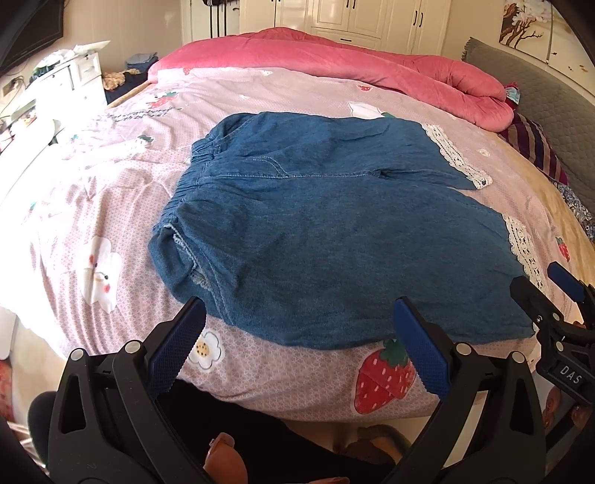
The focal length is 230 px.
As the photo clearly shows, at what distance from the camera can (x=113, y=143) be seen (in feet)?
1.019

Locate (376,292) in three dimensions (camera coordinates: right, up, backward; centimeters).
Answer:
(6.5, -4.3, -17.3)

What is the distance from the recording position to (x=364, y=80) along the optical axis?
58.4cm

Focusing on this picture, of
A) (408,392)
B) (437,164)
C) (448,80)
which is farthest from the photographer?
(448,80)

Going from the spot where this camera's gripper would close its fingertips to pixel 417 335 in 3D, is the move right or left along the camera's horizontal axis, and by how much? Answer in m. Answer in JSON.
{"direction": "right", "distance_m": 0.050}

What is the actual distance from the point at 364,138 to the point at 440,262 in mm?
245

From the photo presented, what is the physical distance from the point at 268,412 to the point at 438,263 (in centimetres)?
20.5

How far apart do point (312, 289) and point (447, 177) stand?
0.984 ft

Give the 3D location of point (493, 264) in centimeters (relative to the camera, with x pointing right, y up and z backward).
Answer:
(23.0, -3.1, -19.4)

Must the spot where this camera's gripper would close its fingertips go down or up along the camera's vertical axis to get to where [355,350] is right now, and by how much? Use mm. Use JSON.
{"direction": "down", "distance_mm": 51}

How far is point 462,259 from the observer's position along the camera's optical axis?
0.198 meters

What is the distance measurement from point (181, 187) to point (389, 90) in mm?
675

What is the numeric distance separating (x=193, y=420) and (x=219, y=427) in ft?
0.065

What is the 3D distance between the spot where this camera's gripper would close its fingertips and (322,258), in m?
0.067

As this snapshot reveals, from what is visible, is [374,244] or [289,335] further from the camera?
[374,244]

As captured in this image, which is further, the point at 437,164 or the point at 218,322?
the point at 437,164

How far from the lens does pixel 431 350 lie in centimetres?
6.6

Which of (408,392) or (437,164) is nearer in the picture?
(408,392)

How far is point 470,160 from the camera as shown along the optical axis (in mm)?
366

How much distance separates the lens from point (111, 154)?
284 mm

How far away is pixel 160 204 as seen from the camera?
0.223m

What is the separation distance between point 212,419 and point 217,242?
0.452 ft

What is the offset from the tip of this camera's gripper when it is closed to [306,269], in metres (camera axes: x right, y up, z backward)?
(0.008, 0.010, -0.051)

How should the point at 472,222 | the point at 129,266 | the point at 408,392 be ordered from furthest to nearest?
the point at 472,222 > the point at 129,266 > the point at 408,392

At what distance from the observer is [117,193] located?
228 millimetres

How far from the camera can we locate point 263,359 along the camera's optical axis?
0.152 metres

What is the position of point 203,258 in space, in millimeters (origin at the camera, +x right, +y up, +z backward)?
(-68, -14, -159)
